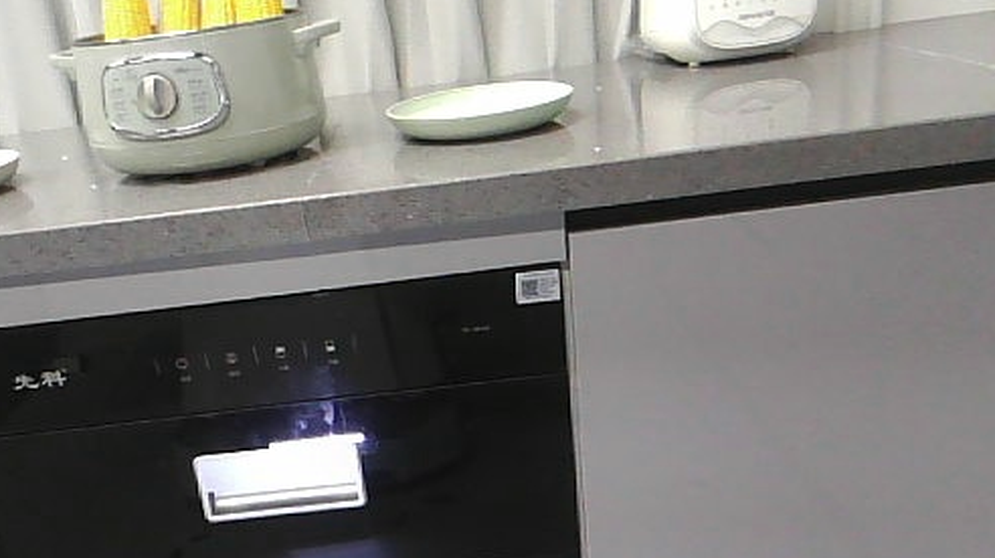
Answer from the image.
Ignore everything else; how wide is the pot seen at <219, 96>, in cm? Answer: 12.6cm.
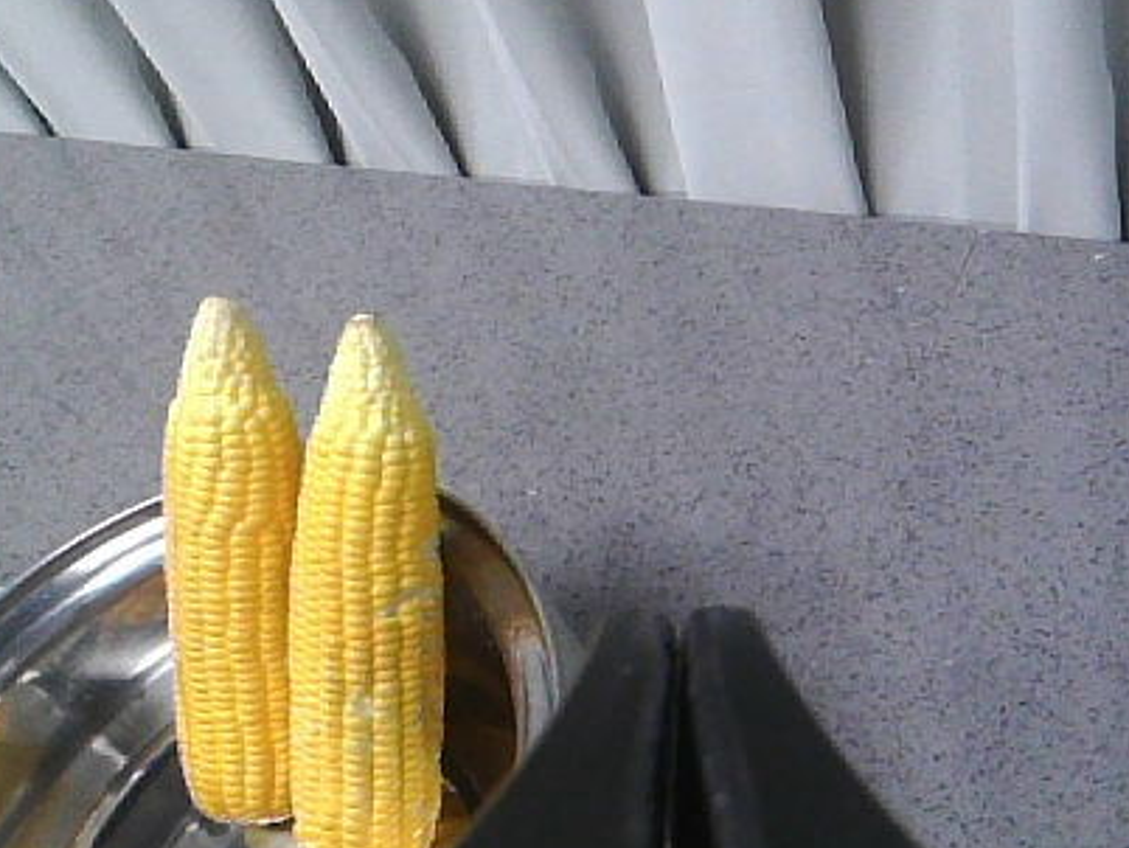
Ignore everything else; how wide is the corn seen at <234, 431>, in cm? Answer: 3.8cm.
